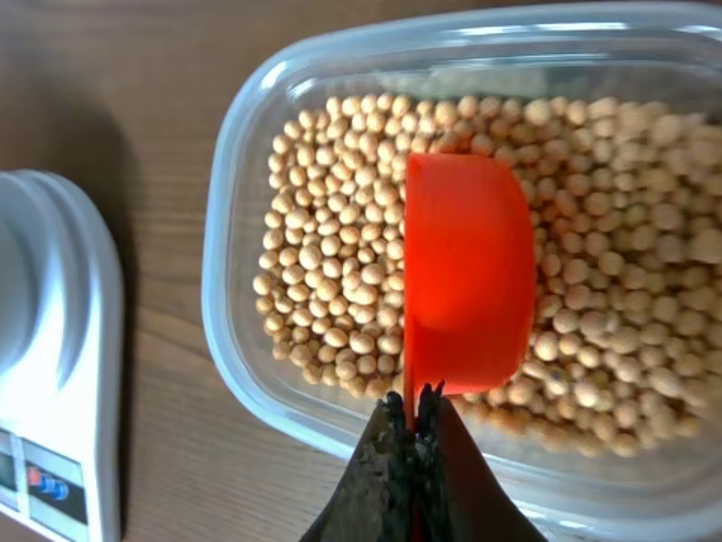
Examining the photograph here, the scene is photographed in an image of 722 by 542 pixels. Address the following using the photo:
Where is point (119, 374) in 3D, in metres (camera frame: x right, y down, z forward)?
(-0.137, 0.059, 0.290)

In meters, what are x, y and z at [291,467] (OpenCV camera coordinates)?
(-0.033, 0.094, 0.238)

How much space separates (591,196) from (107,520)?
12.07 inches

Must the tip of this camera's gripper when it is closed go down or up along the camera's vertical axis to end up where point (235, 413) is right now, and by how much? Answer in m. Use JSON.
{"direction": "down", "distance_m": 0.038}

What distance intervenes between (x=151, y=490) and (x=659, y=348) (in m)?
0.28

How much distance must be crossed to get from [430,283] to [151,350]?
230 millimetres

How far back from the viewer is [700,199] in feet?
0.37

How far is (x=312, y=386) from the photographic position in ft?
0.51

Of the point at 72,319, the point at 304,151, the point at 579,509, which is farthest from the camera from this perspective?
the point at 72,319

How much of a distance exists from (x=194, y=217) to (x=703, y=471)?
0.804 ft

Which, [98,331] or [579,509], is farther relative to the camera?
[98,331]

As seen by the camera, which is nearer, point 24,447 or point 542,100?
point 542,100

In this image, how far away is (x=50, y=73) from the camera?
33.5 cm

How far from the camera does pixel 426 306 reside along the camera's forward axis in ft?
0.34

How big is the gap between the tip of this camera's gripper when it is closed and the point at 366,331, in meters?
0.06

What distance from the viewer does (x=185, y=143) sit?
27.2 centimetres

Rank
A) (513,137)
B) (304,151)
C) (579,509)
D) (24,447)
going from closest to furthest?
1. (579,509)
2. (513,137)
3. (304,151)
4. (24,447)

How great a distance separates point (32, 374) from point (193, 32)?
0.20 metres

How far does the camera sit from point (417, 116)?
5.76 inches

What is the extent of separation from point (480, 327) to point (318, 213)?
77mm

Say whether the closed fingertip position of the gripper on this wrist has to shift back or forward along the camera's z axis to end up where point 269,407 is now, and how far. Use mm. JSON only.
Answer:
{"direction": "forward", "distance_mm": 54}

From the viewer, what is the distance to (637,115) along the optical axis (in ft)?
0.39

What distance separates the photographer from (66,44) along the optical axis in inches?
12.81

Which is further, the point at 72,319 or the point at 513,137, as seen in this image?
the point at 72,319

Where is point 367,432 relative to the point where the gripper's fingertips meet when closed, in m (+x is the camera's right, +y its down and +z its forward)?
(-0.006, -0.006, -0.008)

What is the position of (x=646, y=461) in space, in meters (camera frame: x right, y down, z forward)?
(0.067, 0.045, 0.110)

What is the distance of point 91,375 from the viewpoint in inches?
10.95
